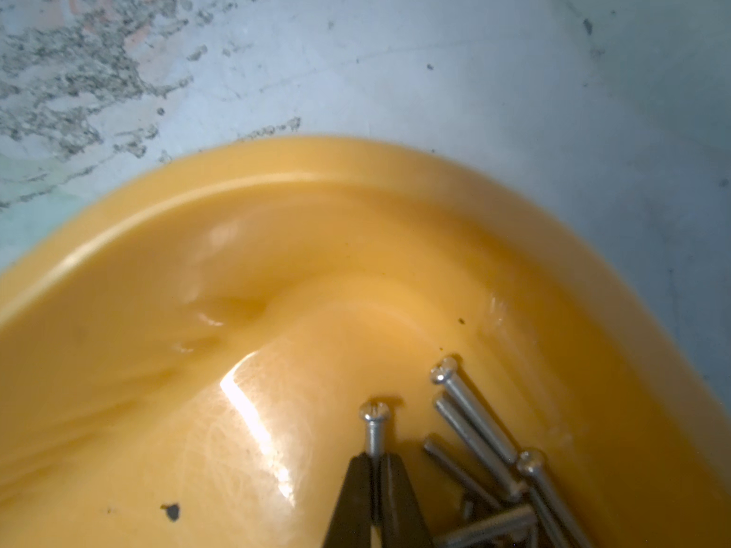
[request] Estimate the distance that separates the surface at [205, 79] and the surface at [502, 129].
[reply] around 0.101 m
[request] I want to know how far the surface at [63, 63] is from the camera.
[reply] around 0.115 m
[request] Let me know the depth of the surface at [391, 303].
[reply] around 0.095 m
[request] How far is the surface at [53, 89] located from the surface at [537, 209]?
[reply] around 0.170 m
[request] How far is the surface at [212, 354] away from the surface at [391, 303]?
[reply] around 0.057 m
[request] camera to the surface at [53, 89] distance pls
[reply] around 0.115 m
